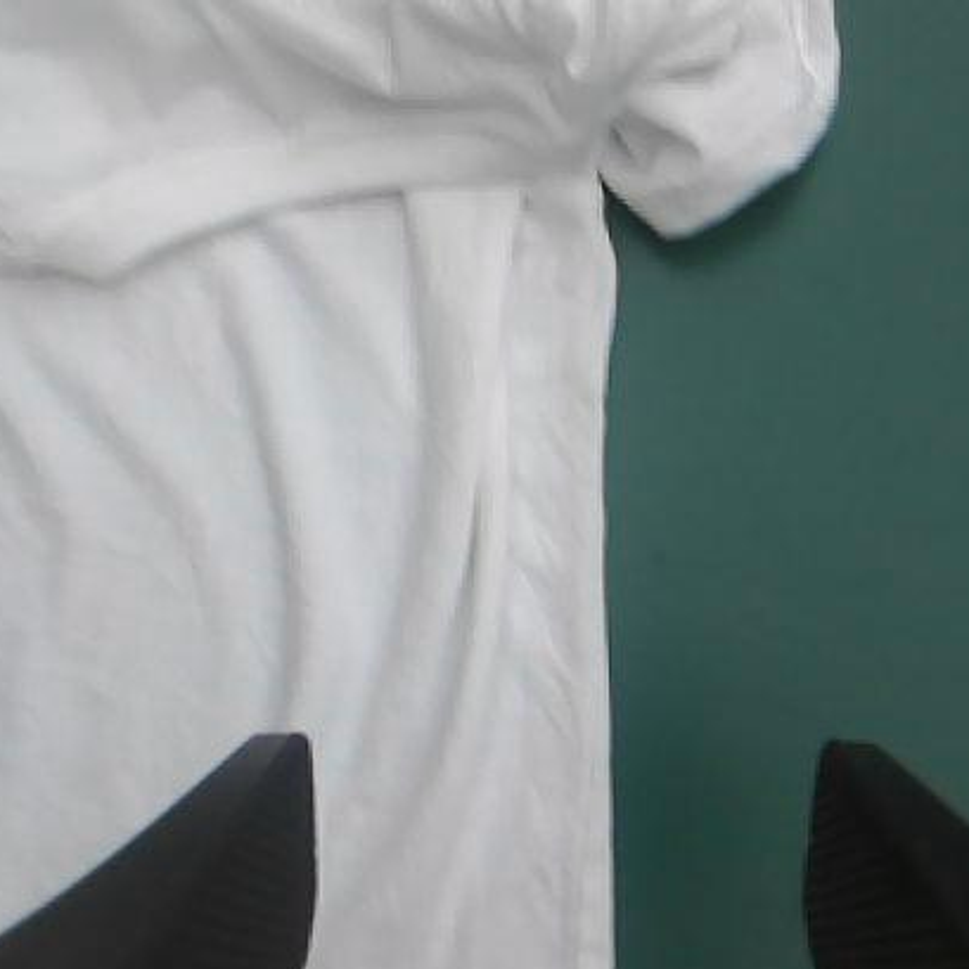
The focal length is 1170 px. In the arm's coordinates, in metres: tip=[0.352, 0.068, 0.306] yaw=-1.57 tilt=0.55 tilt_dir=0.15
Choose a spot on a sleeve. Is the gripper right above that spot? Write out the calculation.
Sleeve: at (728, 100)
Spot straight below the gripper: (618, 764)
Offset right in the image ≈ 0.032 m
Offset up in the image ≈ 0.200 m
Image right, in the arm's axes = (cos(yaw), sin(yaw)) = (cos(-1.57), sin(-1.57)) = (0.001, -1.000)
Image up, in the arm's axes = (-sin(yaw), cos(yaw)) = (1.000, 0.001)
Move = offset right · image right + offset up · image up = 0.032 · (0.001, -1.000) + 0.200 · (1.000, 0.001) = (0.200, -0.032) m
Target = tip + move = (0.352, 0.068) + (0.200, -0.032) = (0.552, 0.036) m
Length of the move = √(0.200² + (-0.032)²) = 0.203 m
Lined up (within 0.02 m)? 0.203 ≥ 0.02, so no
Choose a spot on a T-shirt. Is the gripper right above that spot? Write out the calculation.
T-shirt: at (207, 306)
Spot straight below the gripper: (618, 764)
Offset right in the image ≈ -0.133 m
Offset up in the image ≈ 0.141 m
Image right, in the arm's axes = (cos(yaw), sin(yaw)) = (cos(-1.57), sin(-1.57)) = (0.001, -1.000)
Image up, in the arm's axes = (-sin(yaw), cos(yaw)) = (1.000, 0.001)
Move = offset right · image right + offset up · image up = -0.133 · (0.001, -1.000) + 0.141 · (1.000, 0.001) = (0.141, 0.133) m
Target = tip + move = (0.352, 0.068) + (0.141, 0.133) = (0.493, 0.201) m
Length of the move = √(0.141² + 0.133²) = 0.194 m
Lined up (within 0.02 m)? 0.194 ≥ 0.02, so no
